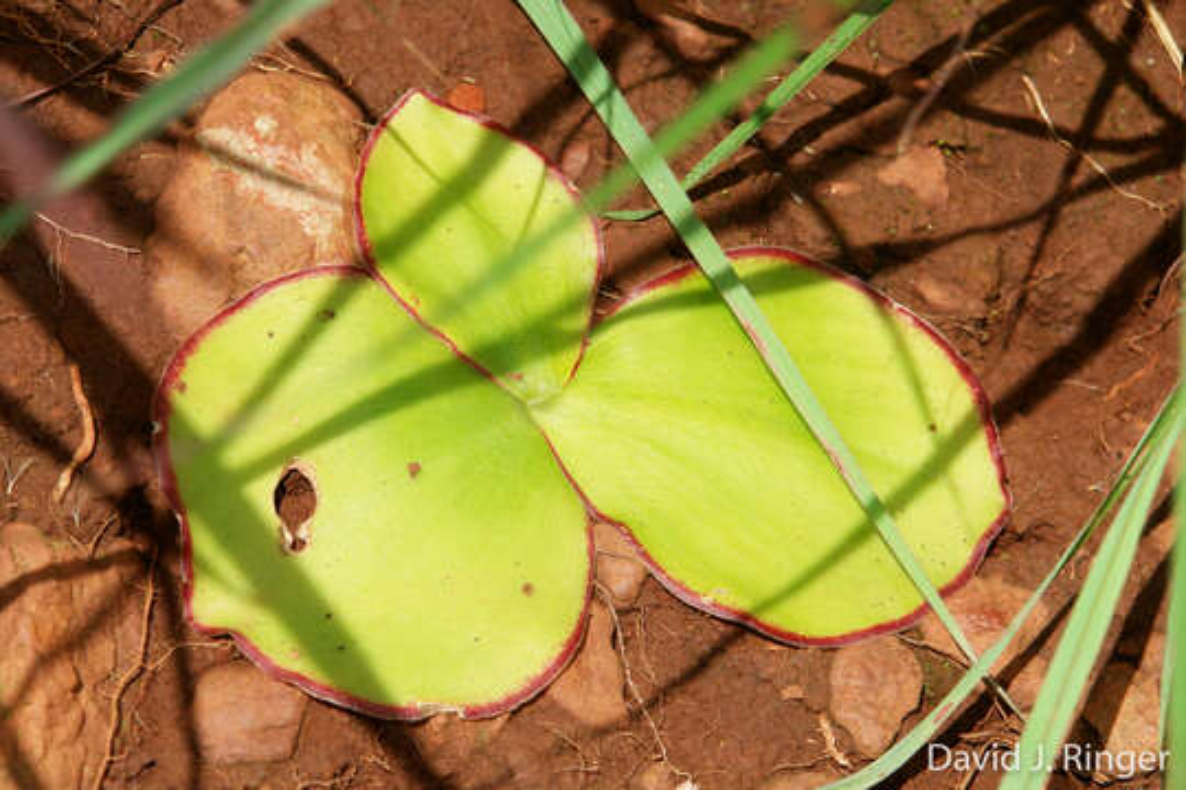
Prompt: Please tell me the depth of the dry twig at (1079, 152) as seen from the camera. Answer in millimetres. Roughly is fine. Reply in plain English.
Response: Roughly 254 millimetres.

Prompt: Looking at this photo, what's the depth of the small stone at (255, 194) (millimetres)? Roughly is fine. Reply in plain English.
Response: 228 millimetres from the camera.

Prompt: What's the camera depth reading for the broad green leaf at (761, 457) (millimetres)? Roughly is fine. Reply in plain English.
Response: Around 232 millimetres.

Prompt: Along the viewing direction, how far away is the spot at (49, 378) (millimetres)? Roughly is fine. Reply in plain English.
Response: 222 millimetres from the camera.

Prompt: If I'm looking through this camera, how far away is the spot at (446, 661) (millimetres)? Roughly is fine. Reply in plain English.
Response: 221 millimetres or so.

Prompt: Camera-to-spot at (515, 466) range (millimetres)? Roughly is fine. Reply in plain English.
Response: It's roughly 227 millimetres from the lens.

Prompt: distance from camera to the spot at (1125, 227) (millimetres)? Roughly is fine. Reply in plain English.
Response: It's 253 millimetres away.

